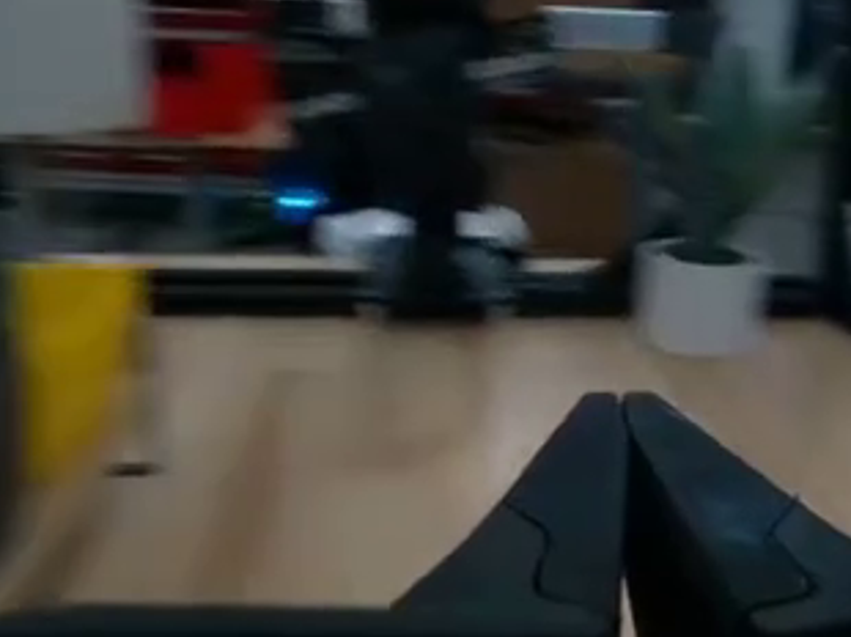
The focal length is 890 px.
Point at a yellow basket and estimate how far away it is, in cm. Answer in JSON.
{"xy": [83, 322], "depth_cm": 40.0}
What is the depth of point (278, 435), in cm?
54.7
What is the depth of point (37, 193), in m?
0.594
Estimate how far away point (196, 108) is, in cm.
203.2
